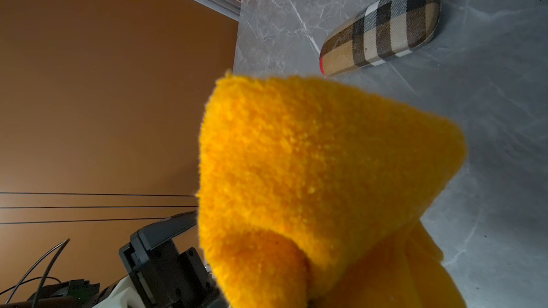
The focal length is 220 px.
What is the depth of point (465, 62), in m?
0.211
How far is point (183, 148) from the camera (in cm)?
75.2
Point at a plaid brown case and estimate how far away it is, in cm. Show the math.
Pixel: (392, 28)
Edges: (367, 7), (394, 57)
Size in pixels = sqrt((394 - 367)^2 + (57 - 7)^2) = 57 px
Physical size: about 6.6 cm
Depth = focal length * physical size / size in pixels = 220 * 6.6 / 57 = 25.5 cm
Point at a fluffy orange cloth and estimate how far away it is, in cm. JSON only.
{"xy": [277, 185], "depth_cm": 5.8}
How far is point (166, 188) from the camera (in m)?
0.746
